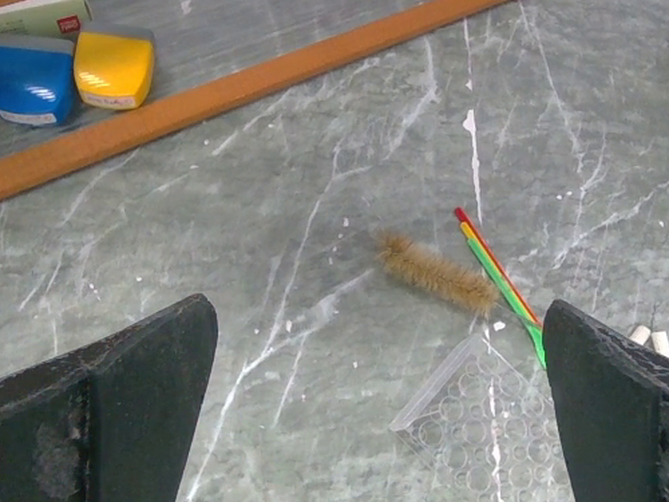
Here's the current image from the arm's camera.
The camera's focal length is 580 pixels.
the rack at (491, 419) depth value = 37.1 cm
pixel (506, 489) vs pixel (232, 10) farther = Pixel (232, 10)
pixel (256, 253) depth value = 38.7 cm
